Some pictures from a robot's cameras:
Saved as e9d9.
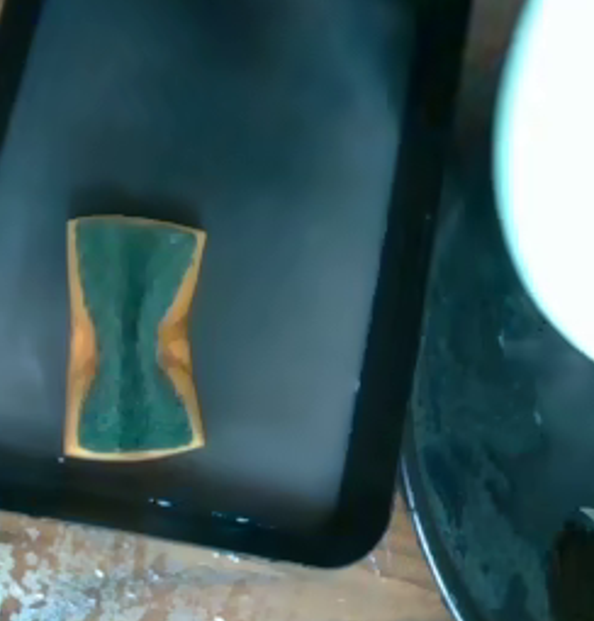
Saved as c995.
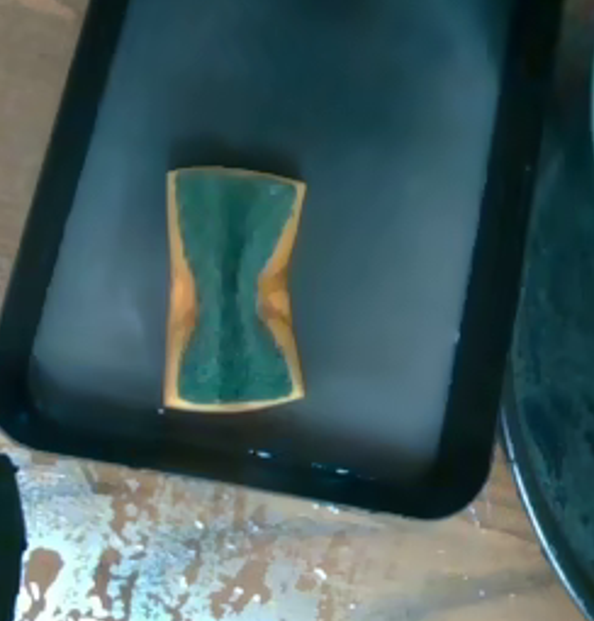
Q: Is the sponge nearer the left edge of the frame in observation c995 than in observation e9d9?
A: no
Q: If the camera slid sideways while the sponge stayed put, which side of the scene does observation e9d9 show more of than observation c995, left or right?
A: right
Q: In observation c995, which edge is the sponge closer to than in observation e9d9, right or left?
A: right
